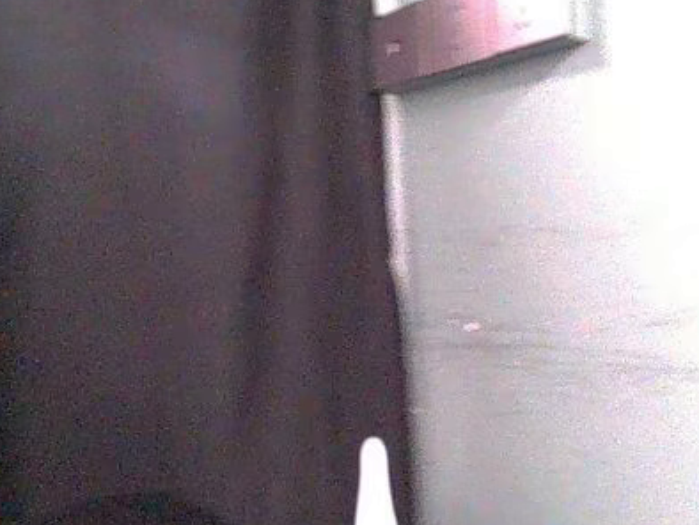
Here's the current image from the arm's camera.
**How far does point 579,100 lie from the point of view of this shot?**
74 cm

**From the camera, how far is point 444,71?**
82 cm

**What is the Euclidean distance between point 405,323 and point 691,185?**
37 cm

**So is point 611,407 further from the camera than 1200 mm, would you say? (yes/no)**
no

